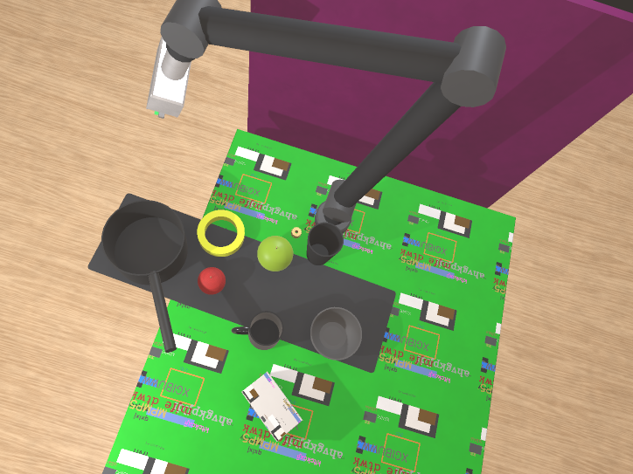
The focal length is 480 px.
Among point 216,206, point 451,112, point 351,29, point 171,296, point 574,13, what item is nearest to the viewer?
point 351,29

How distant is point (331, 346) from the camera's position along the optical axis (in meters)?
1.094

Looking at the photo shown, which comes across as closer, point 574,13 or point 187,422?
point 574,13

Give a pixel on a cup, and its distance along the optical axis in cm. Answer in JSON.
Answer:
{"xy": [323, 243], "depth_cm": 115.8}

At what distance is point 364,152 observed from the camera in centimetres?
141.7

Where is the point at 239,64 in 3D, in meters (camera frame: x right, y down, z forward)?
(-0.358, -0.800, 2.228)

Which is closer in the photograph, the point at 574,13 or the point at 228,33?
the point at 228,33

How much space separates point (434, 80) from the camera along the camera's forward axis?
24.67 inches

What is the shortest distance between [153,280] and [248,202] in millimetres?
309

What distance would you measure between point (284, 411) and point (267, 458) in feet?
0.400

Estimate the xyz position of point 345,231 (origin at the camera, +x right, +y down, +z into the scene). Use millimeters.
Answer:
(72, -13, 1195)

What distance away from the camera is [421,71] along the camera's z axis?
0.618m

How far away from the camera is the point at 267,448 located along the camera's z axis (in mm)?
1010

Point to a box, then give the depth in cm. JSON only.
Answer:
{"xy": [272, 406], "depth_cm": 96.9}

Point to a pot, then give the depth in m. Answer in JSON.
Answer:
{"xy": [147, 250], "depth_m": 1.102}

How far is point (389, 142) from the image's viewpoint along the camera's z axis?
796 millimetres

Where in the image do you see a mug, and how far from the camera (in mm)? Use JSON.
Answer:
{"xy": [262, 330], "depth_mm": 1082}

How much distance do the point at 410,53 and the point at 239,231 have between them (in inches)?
25.06

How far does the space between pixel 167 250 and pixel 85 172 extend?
107.2 cm

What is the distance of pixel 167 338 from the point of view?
934mm

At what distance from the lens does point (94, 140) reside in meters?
2.000
